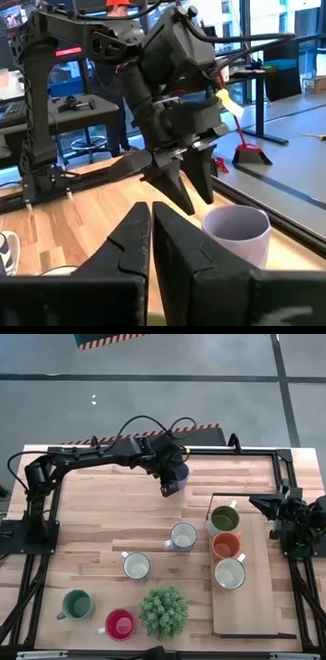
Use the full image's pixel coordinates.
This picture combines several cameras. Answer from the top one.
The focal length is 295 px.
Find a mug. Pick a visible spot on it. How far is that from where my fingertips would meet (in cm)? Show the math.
Where the fingertips would meet: pixel (152, 213), depth ≈ 10.9 cm
Mug: pixel (237, 233), depth ≈ 42.9 cm
Ahead = object depth - fingertip depth = 42.9 - 10.9 = 32.0 cm
Right of the fingertips ≈ 15.6 cm
Down from the fingertips ≈ 8.4 cm
Total distance = √(ahead² + right² + down²) = √(32.0² + 15.6² + 8.4²) = 36.6 cm
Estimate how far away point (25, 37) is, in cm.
52.0
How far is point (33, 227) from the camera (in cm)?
66.4
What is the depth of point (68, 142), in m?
3.568
